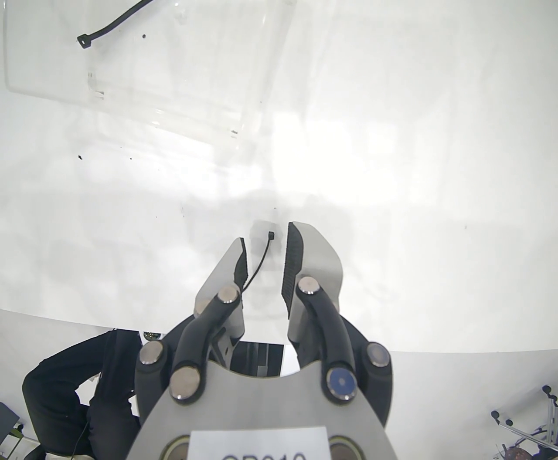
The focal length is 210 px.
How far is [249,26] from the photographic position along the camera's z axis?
95mm

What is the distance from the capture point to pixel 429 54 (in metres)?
0.097

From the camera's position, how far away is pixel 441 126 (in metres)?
0.112

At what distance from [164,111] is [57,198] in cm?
10.2

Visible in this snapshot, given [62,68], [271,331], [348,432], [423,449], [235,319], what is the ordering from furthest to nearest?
[423,449]
[271,331]
[62,68]
[235,319]
[348,432]

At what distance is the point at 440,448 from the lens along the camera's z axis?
170.1 centimetres

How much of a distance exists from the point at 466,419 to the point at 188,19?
8.720ft

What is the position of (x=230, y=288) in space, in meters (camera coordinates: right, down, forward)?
(-0.018, 0.025, 0.088)

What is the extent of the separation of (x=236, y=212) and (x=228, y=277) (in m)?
0.055

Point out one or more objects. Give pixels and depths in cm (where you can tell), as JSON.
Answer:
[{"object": "table", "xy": [392, 152], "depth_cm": 12.0}, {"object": "zip tie", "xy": [261, 259]}]

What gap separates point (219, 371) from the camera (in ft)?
0.204

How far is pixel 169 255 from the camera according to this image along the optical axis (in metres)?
0.158

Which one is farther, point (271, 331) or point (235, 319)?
point (271, 331)

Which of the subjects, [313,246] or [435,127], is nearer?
[313,246]

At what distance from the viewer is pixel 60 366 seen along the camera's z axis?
58.8 centimetres

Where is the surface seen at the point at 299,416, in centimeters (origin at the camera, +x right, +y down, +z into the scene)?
(0.7, 4.8, 5.3)

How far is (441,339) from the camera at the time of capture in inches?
7.61
